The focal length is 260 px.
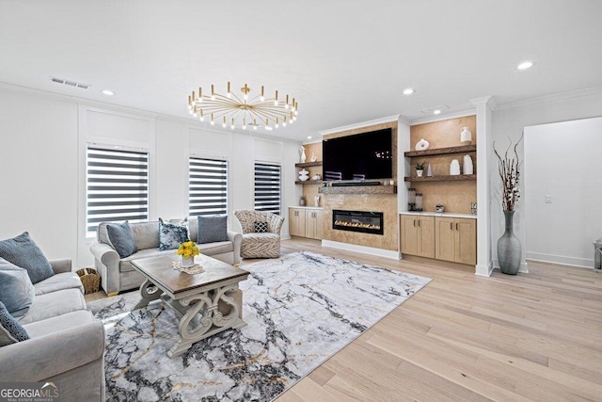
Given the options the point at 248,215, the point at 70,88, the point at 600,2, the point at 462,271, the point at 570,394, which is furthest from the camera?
the point at 248,215

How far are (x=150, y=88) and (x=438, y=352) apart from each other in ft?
15.1

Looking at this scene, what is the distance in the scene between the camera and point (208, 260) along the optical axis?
123 inches

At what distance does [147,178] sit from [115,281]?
2.14 m

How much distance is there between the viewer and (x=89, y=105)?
424 cm

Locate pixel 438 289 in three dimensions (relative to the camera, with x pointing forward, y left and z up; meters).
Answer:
(3.61, -1.91, -1.23)

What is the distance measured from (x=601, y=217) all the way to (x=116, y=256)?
24.9 ft

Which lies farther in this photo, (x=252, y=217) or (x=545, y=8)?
(x=252, y=217)

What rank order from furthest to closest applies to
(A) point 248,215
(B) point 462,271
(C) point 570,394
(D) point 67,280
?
(A) point 248,215, (B) point 462,271, (D) point 67,280, (C) point 570,394

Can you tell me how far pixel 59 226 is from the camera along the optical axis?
4.01m

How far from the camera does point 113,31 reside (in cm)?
241

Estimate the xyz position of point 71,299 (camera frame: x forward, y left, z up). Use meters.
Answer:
(2.20, 1.94, -0.84)

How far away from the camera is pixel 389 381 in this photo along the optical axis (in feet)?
6.09

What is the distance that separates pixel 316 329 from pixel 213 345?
97 centimetres

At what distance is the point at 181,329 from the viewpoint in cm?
223

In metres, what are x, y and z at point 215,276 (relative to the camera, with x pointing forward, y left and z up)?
(2.53, 0.83, -0.73)

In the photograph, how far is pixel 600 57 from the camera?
114 inches

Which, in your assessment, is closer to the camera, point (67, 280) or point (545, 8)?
point (545, 8)

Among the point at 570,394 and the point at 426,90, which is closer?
the point at 570,394

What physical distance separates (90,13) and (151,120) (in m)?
2.92

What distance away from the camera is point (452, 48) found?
2.71 meters

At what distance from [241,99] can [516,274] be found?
17.1 ft

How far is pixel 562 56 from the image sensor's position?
9.34 ft
